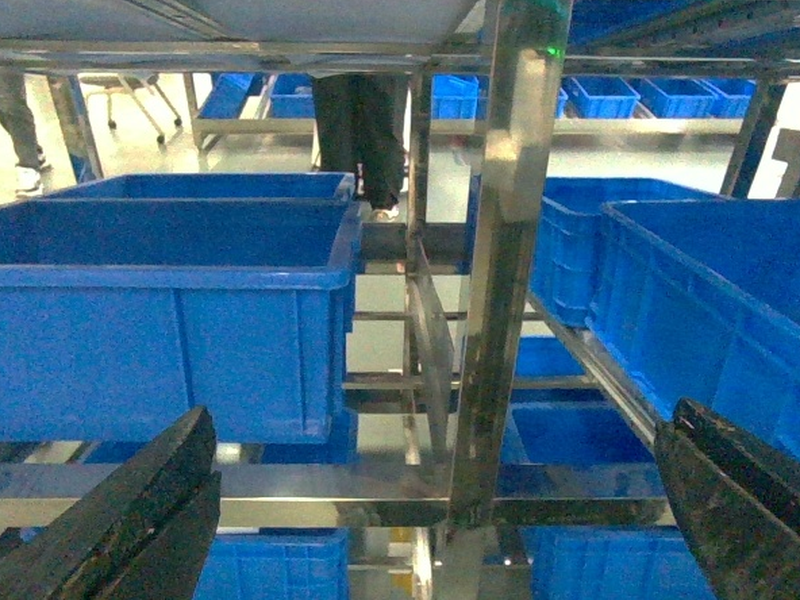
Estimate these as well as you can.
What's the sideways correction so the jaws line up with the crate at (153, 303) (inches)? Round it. 8 left
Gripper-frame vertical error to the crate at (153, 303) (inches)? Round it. 7 down
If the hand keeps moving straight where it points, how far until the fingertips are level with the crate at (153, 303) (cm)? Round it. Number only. 31
